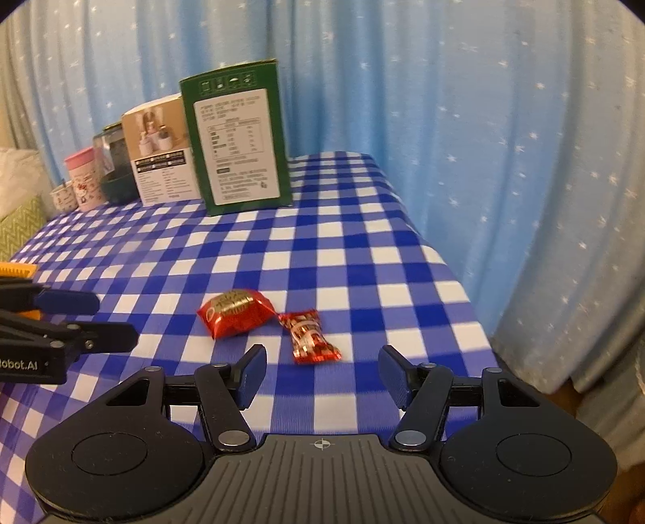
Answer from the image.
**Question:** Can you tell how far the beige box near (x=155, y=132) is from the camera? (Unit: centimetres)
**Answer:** 40.0

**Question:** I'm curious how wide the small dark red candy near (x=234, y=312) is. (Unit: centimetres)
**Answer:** 3.7

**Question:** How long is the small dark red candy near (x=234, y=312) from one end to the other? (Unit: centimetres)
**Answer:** 5.4

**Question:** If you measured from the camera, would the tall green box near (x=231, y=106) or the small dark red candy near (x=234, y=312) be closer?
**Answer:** small dark red candy

